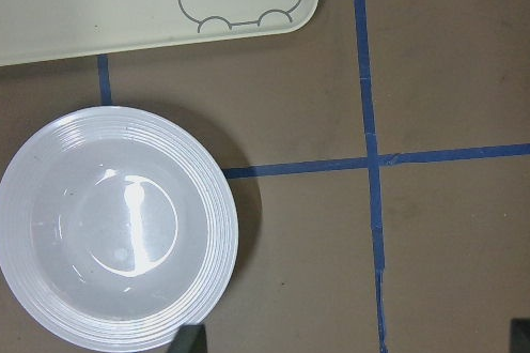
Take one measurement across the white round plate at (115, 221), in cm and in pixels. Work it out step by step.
True size ≈ 22.6 cm
Edge pixels: (115, 107), (115, 351)
Apparent size = 351 − 107 = 244 px
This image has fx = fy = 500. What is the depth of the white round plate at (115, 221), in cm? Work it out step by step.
Depth = focal length × true size ÷ apparent size = 500 × 22.6 ÷ 244 = 46.3 cm
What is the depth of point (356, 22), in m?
0.456
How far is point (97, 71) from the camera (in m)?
0.469
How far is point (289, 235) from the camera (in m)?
0.476
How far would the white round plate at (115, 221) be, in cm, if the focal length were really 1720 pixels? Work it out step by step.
Depth = focal length × true size ÷ apparent size = 1720 × 22.6 ÷ 244 = 159.3 cm
